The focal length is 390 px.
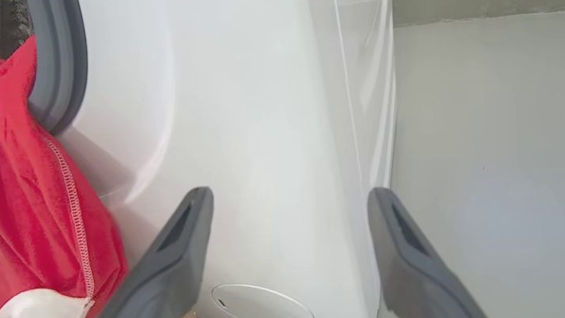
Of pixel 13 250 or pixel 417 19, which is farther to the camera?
pixel 417 19

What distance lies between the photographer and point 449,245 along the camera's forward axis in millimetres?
483

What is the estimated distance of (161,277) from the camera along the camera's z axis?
0.07 m

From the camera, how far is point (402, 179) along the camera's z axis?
1.879ft

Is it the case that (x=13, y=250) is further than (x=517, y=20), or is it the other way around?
(x=517, y=20)

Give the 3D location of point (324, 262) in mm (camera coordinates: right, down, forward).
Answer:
(32, 77, 296)

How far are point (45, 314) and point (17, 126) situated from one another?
0.504 ft

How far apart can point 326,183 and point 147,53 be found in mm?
128

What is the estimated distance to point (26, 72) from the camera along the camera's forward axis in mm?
284

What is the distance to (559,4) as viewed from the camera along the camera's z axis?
77.5 centimetres

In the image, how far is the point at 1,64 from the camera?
0.32 m

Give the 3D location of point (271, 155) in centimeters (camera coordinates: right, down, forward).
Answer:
(-0.6, -0.2, 22.5)

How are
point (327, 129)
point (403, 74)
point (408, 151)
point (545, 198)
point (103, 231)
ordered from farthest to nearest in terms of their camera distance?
1. point (403, 74)
2. point (408, 151)
3. point (545, 198)
4. point (103, 231)
5. point (327, 129)

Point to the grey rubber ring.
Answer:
(61, 33)

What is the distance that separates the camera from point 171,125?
0.23 meters

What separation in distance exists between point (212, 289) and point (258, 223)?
0.14 meters

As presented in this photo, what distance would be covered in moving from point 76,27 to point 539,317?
48.4 cm

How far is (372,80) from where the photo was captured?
1.090 ft
